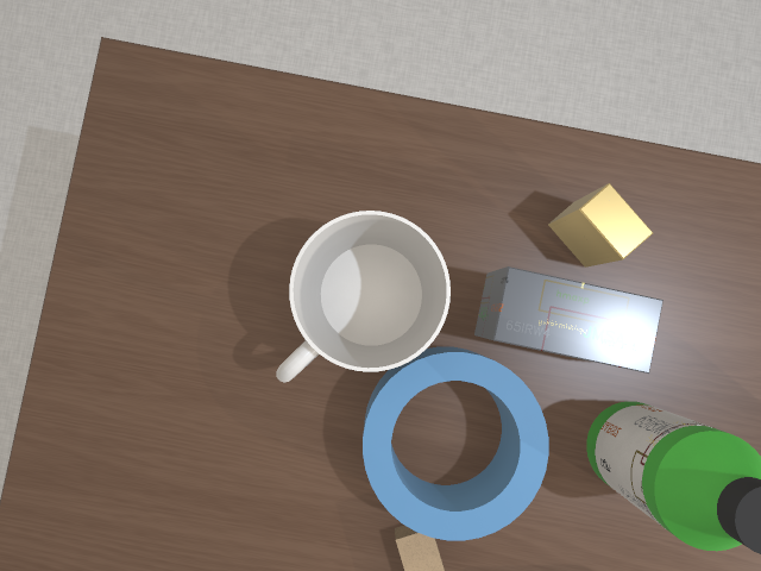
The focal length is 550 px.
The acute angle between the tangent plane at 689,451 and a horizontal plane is 56 deg.
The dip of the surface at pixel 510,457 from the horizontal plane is 90 deg.
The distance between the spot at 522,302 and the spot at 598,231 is 6.1 cm.
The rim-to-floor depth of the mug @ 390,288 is 8.4 cm.
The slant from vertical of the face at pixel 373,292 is 90 deg.
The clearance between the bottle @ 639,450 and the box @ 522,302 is 2.8 cm.
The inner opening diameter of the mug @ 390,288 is 8.0 cm.
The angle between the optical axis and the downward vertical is 2 deg.
